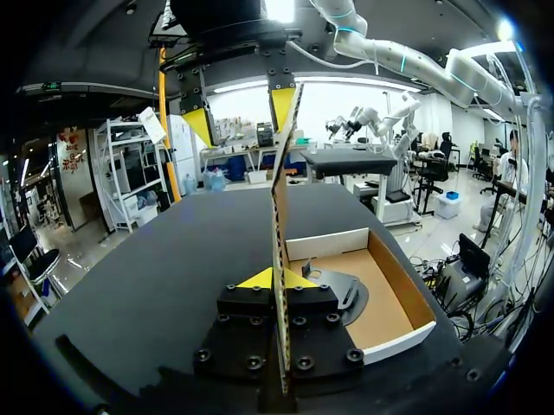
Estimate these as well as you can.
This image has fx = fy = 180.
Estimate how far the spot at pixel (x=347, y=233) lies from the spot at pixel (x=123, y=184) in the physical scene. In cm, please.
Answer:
316.7 cm.
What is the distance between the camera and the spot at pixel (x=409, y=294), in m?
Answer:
0.140 m.
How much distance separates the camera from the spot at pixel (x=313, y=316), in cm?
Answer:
6.8 cm.
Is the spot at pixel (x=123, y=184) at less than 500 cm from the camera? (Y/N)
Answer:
Y.
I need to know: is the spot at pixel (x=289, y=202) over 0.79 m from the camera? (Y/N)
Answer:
N.
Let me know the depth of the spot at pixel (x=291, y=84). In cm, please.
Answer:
12.3 cm.
